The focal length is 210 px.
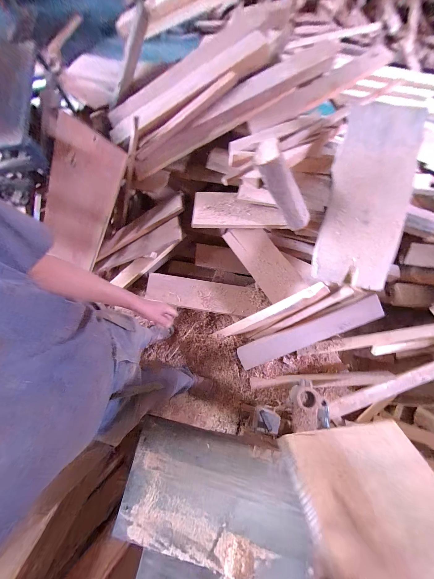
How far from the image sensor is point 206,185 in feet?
3.868

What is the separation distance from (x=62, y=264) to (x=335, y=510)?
0.653 metres

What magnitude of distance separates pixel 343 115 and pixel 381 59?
450 millimetres

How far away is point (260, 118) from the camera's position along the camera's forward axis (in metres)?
1.067

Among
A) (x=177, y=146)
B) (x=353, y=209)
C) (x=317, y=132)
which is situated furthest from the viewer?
(x=177, y=146)

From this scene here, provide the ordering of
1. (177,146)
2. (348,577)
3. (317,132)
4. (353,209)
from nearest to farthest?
(348,577) → (353,209) → (317,132) → (177,146)

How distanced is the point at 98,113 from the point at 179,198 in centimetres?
113.2

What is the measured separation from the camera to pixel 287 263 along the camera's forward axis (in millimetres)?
1074

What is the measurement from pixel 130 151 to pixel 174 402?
133.8 cm

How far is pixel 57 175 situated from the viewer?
1.121 m

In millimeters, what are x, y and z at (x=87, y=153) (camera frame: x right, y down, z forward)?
(-654, -684, 1039)

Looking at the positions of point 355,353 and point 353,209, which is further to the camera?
point 355,353

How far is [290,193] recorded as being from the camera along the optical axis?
79.1 centimetres

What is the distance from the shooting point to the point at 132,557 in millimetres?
741

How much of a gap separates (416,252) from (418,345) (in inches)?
19.19

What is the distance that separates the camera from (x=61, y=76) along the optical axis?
1761 millimetres

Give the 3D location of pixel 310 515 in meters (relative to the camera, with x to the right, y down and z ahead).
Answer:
(0.133, 0.321, 0.294)

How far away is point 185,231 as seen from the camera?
4.145 ft

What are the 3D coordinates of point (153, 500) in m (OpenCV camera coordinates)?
(-0.159, 0.530, 0.520)

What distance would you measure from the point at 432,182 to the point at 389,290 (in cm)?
100.6

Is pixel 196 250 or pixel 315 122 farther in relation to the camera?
pixel 196 250

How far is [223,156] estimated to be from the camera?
1.029 meters

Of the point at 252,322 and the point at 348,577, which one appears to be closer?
the point at 348,577
